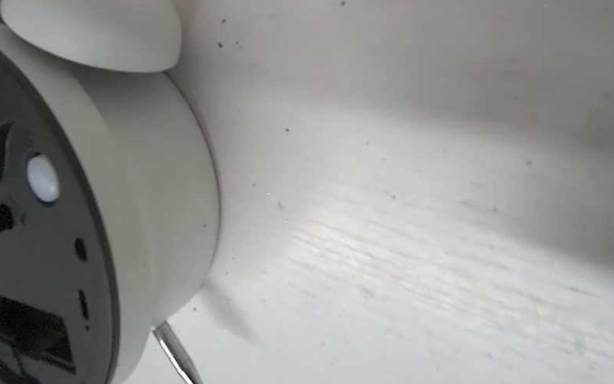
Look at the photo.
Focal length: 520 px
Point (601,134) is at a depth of 5 in.
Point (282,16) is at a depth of 5 in.
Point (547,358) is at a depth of 5 in.
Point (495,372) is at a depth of 6 in.
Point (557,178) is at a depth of 5 in.
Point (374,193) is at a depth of 6 in.
